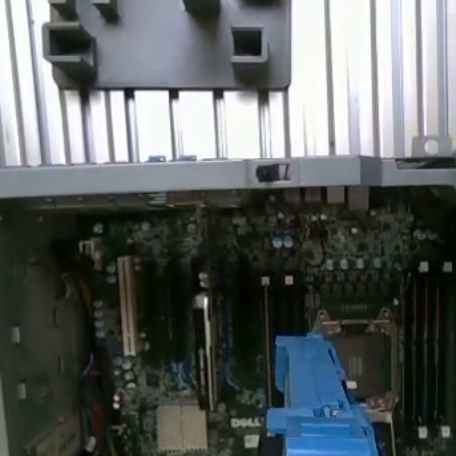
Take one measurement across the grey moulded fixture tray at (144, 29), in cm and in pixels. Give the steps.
Physical span ≈ 19.7 cm
Edge pixels: (44, 29), (289, 29)
Apparent span = 289 − 44 = 245 px
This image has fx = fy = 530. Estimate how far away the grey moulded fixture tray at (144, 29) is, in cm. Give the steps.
Distance from the camera = focal length × physical span ÷ apparent span = 530 × 19.7 ÷ 245 = 42.6 cm
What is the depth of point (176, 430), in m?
0.479
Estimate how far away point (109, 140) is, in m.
0.459
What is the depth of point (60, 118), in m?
0.456
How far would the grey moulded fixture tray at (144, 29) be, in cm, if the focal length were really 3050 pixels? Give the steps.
Distance from the camera = focal length × physical span ÷ apparent span = 3050 × 19.7 ÷ 245 = 245.2 cm
